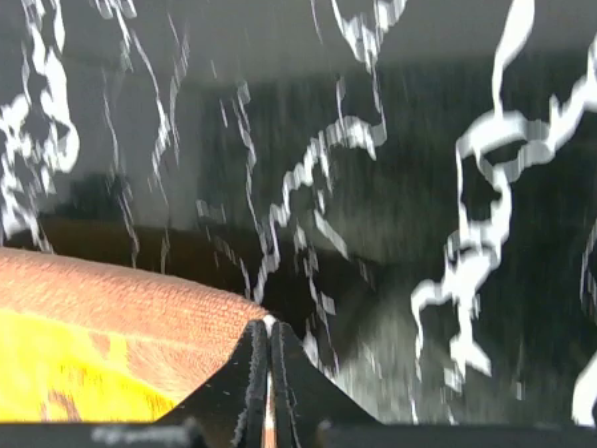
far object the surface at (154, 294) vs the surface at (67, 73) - The surface at (67, 73)
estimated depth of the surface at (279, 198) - 0.199 m
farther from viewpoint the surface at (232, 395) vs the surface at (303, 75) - The surface at (303, 75)
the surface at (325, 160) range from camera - 0.190 m
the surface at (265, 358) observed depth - 0.115 m
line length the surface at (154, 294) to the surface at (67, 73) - 0.136 m
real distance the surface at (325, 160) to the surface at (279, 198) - 0.023 m
